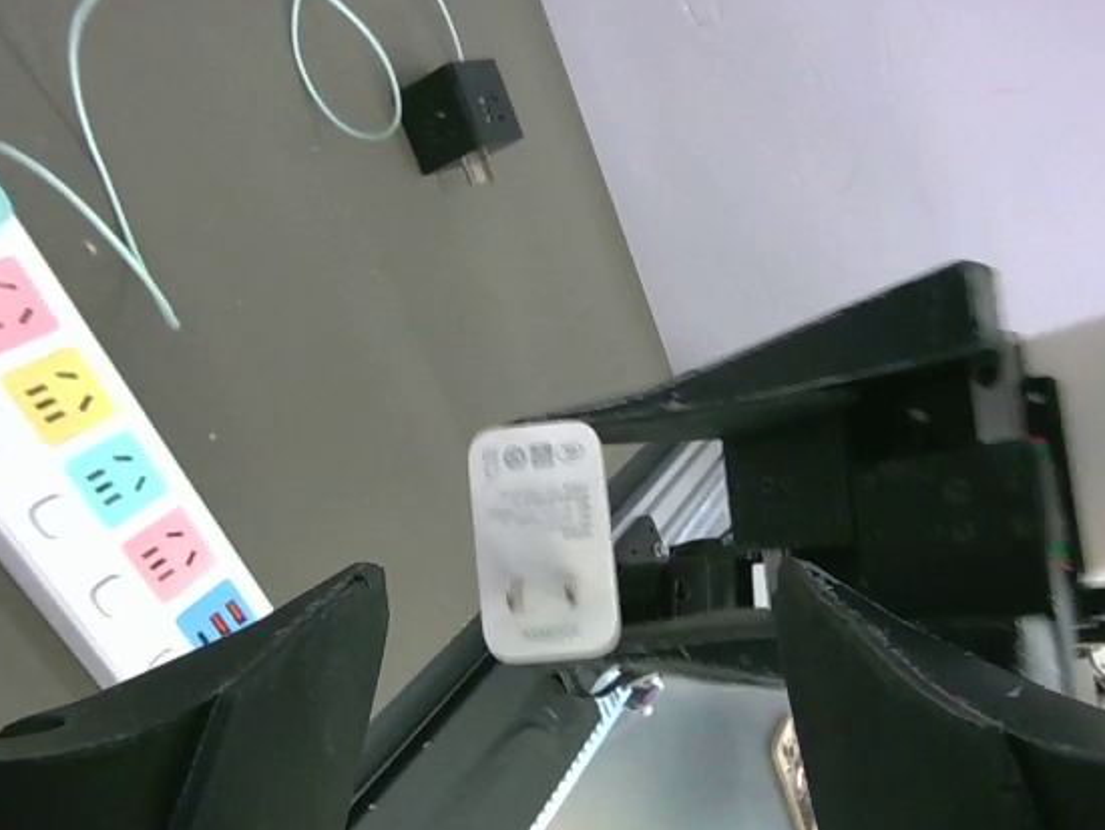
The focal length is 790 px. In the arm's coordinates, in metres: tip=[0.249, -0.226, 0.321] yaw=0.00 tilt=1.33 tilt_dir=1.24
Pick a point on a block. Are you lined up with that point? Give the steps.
Block: at (547, 537)
Going straight down, the gripper lands at: (9, 648)
Error right in the picture ≈ 0.018 m
Error up in the picture ≈ 0.015 m
Picture right, in the arm's axes = (cos(yaw), sin(yaw)) = (cos(0.00), sin(0.00)) = (1.000, 0.000)
Picture up, in the arm's axes = (-sin(yaw), cos(yaw)) = (0.000, 1.000)
Move = error right × picture right + error up × picture up = 0.018 × (1.000, 0.000) + 0.015 × (0.000, 1.000) = (0.018, 0.015) m
New position = tip + move = (0.249, -0.226) + (0.018, 0.015) = (0.267, -0.211) m
Length of the move = √(0.018² + 0.015²) = 0.023 m
Lined up (within 0.02 m)? 0.023 ≥ 0.02, so no
